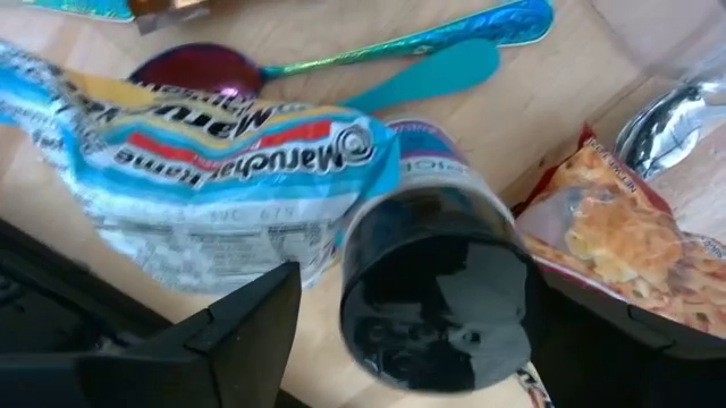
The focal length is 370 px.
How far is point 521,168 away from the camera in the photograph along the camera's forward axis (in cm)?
18.0

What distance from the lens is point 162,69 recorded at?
0.476 ft

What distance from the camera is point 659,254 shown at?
13.4cm

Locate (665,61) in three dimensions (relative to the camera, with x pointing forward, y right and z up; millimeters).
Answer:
(156, 129, 63)

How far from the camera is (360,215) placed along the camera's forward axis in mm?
94

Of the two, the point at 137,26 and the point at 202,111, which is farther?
the point at 137,26

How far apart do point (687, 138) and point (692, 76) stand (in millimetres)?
27

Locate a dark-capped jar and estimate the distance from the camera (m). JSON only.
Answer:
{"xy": [437, 288], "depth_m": 0.075}

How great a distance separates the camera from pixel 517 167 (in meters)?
0.180

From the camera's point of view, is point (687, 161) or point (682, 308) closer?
point (682, 308)

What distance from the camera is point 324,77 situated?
0.162 m

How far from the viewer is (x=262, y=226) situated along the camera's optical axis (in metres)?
0.095

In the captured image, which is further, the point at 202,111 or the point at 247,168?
the point at 202,111

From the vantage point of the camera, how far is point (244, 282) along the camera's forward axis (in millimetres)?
116

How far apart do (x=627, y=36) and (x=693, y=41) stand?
27mm

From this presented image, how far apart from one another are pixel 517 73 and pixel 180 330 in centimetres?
16.0

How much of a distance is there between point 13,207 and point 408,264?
0.232 meters

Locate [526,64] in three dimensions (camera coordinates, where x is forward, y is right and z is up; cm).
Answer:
(15.8, 7.0, 6.2)
